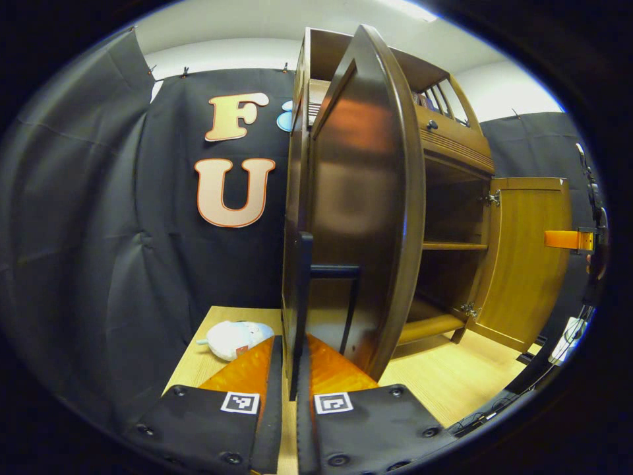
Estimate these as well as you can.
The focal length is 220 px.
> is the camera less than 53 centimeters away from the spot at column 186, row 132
No
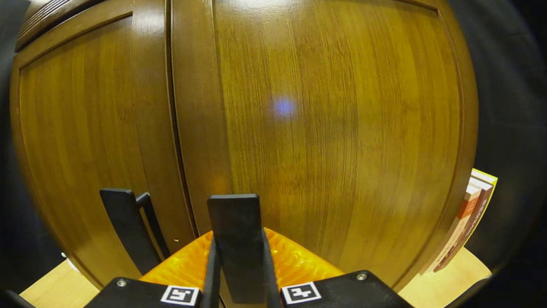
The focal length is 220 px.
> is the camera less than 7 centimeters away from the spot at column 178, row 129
No
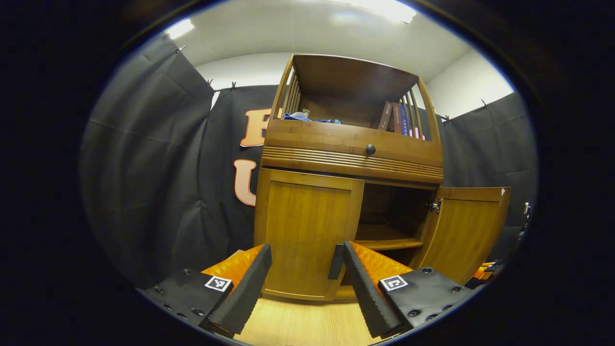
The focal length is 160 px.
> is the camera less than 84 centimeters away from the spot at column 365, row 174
Yes
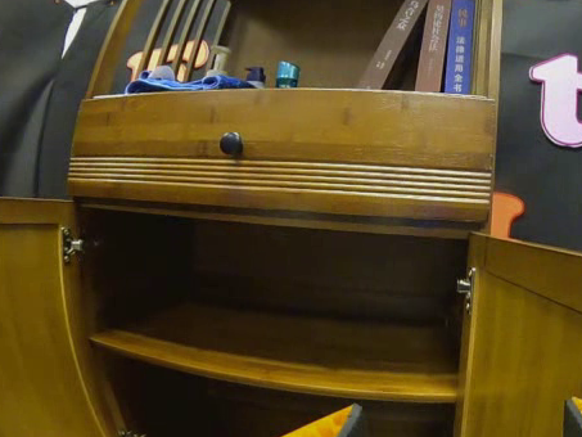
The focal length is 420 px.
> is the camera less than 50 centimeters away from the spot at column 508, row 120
No
